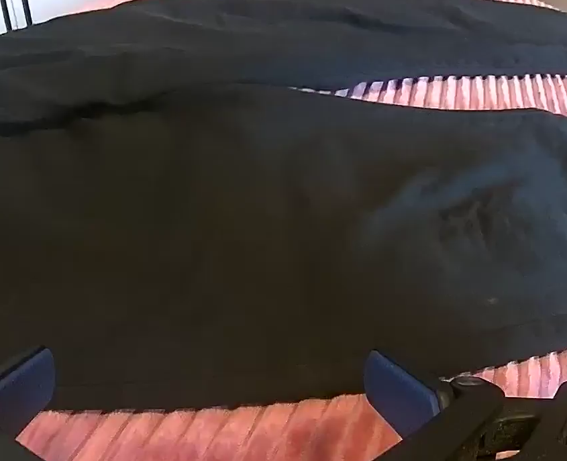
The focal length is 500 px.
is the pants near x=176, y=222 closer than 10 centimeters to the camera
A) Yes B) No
B)
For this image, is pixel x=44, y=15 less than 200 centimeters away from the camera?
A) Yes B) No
A)
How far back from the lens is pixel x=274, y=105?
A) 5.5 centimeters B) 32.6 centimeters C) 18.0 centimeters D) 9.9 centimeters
B)
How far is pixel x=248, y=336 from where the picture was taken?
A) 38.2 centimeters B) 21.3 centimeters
B)
